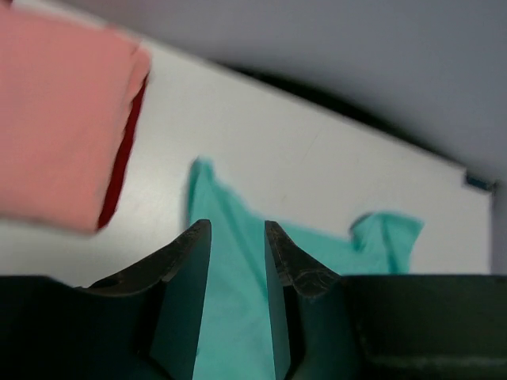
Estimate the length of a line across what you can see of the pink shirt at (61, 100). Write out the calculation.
Physical size ≈ 20.8 cm
Opposite edges: (37, 221), (77, 24)
Apparent size = √((77 - 37)² + (221 - 24)²) = 201 px
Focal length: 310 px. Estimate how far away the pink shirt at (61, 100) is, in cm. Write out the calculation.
Distance = focal length · physical size / apparent size = 310 · 20.8 / 201 = 32.1 cm
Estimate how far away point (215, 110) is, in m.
0.45
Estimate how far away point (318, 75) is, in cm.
48.3
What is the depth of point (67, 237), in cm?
35.5
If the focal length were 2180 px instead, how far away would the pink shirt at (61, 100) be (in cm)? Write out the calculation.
Distance = focal length · physical size / apparent size = 2180 · 20.8 / 201 = 225.6 cm
